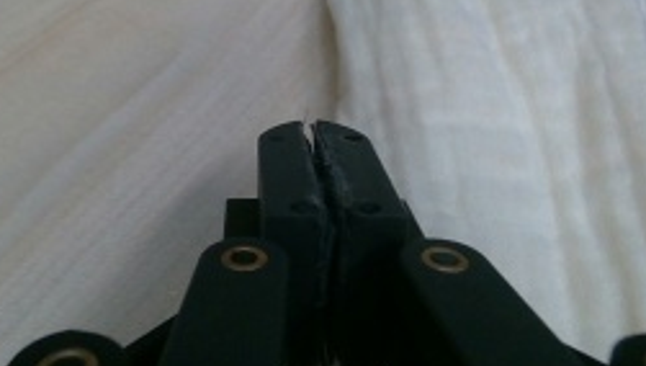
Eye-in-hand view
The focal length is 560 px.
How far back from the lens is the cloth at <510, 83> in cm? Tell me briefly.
The cloth at <510, 83> is at a depth of 12.4 cm.
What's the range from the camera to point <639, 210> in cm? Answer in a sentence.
Seen from the camera, point <639, 210> lies at a depth of 12.0 cm.
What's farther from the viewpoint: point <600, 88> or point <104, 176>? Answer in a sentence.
Of point <600, 88> and point <104, 176>, the one sitting further away is point <600, 88>.
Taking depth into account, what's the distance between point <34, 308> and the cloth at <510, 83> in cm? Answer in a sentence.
The cloth at <510, 83> lies at a distance from point <34, 308> of about 11.1 cm.
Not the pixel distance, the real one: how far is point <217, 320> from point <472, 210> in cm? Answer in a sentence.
A straight line from point <217, 320> to point <472, 210> would be 5.9 cm long.
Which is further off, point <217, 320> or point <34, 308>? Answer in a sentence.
In terms of distance to the camera, between point <217, 320> and point <34, 308> the larger belongs to point <34, 308>.
